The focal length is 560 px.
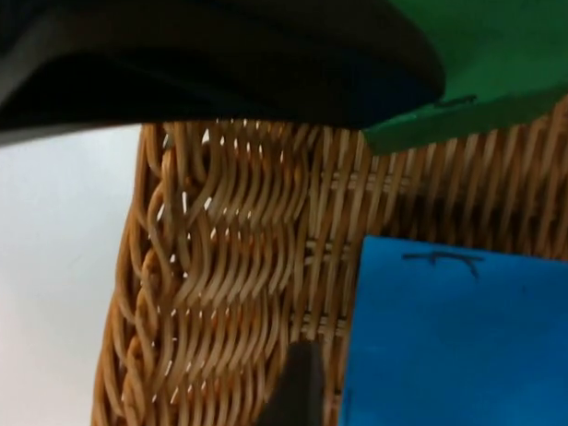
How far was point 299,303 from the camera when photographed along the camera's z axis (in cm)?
18.7

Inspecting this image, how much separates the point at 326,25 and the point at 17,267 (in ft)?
0.641

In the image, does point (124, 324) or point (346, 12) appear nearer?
point (346, 12)

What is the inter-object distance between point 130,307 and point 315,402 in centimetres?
6.9

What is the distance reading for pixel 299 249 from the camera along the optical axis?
0.187 metres

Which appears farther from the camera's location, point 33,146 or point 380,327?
point 33,146

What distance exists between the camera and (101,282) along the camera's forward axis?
21.6cm

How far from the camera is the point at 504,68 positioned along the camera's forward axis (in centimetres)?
13.0

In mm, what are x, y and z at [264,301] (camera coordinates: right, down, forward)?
(-6, 29, 181)

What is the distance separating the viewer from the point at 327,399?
0.185 meters

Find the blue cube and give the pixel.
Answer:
(458,336)

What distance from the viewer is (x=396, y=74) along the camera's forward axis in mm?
88

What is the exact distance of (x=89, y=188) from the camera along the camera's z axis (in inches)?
8.69

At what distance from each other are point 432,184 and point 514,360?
0.232 ft

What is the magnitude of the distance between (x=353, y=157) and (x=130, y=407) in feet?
0.334

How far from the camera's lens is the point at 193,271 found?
0.151m

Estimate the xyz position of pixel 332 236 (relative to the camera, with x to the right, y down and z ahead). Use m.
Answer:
(0.016, 0.008, 0.188)

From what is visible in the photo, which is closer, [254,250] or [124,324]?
[124,324]
